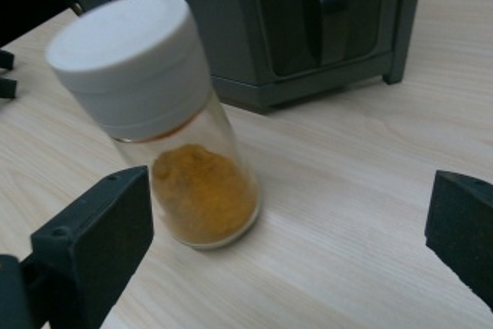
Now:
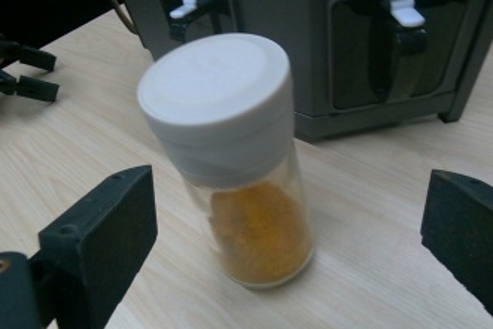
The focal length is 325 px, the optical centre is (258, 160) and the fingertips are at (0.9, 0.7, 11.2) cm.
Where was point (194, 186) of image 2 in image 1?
[117, 142]
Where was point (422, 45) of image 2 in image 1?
[343, 3]
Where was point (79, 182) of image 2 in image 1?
[40, 172]
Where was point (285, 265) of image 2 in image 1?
[229, 223]
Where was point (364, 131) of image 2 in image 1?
[312, 98]
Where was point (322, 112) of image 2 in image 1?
[266, 80]
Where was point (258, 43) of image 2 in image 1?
out of view
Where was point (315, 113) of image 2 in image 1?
[259, 82]
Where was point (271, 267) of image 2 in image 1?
[216, 225]
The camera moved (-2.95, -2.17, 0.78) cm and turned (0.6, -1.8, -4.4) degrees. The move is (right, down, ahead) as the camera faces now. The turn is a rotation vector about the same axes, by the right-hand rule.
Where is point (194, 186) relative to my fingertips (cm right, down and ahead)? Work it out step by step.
In image 1: (117, 142)
Lens distortion: small
With the camera's turn undone = (117, 142) rotated by (-0.6, 1.8, 4.4) degrees = (131, 135)
Shift in x = 131 - 194 = -63 px
Pixels from centre = 131 - 258 = -127 px
Depth = (focal length · move right - pixels from centre · move ahead) / shift = (325 · (-2.95) - (-127) · 0.78) / (-63) = (-958.75 - (-99.06)) / (-63) = -859.69 / (-63) = 13.6 cm
Right of the camera = (x - centre x) · depth / focal length = (194 - 258) · 13.6 / 325 = -2.7 cm
Down from the camera = (y - centre y) · depth / focal length = (186 - 160) · 13.6 / 325 = 1.1 cm
Offset = (right, down, depth) - fingertips = (-2.7, 1.1, 13.6) - (0.9, 0.7, 11.2) = (-3.6, 0.4, 2.4) cm
Between the fingers? no
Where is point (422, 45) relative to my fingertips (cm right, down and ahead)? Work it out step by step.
In image 1: (343, 3)
Lens distortion: small
With the camera's turn undone = (343, 3) rotated by (-0.6, 1.8, 4.4) degrees = (365, 13)
Shift in x = 365 - 422 = -57 px
Pixels from centre = 365 - 258 = 107 px
Depth = (focal length · move right - pixels from centre · move ahead) / shift = (325 · (-2.95) - 107 · 0.78) / (-57) = (-958.75 - 83.46) / (-57) = -1042.21 / (-57) = 18.3 cm
Right of the camera = (x - centre x) · depth / focal length = (422 - 258) · 18.3 / 325 = 9.2 cm
Down from the camera = (y - centre y) · depth / focal length = (45 - 160) · 18.3 / 325 = -6.5 cm
Offset = (right, down, depth) - fingertips = (9.2, -6.5, 18.3) - (0.9, 0.7, 11.2) = (8.3, -7.2, 7.1) cm
Between the fingers? no
